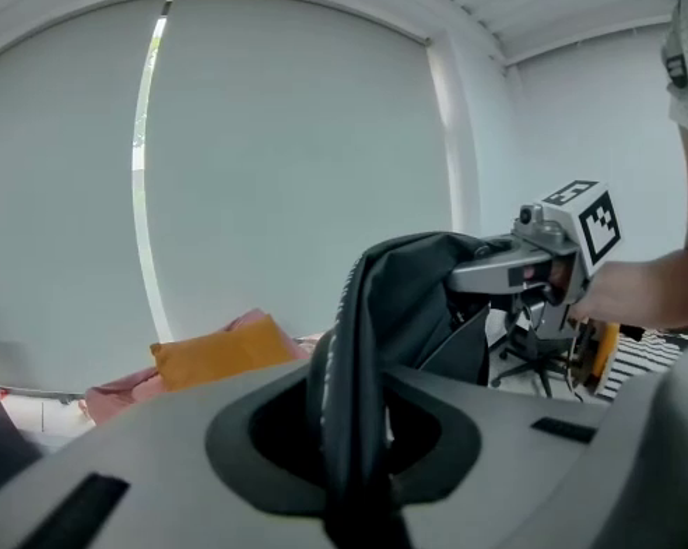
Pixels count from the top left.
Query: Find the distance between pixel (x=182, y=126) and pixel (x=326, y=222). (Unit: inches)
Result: Around 29.2 inches.
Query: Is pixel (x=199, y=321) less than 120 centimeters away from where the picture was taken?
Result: yes
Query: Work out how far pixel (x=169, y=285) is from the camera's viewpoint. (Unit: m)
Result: Maybe 0.697 meters.
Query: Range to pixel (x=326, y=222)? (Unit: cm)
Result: 93.2 centimeters, roughly.
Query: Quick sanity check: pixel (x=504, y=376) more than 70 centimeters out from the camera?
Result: yes
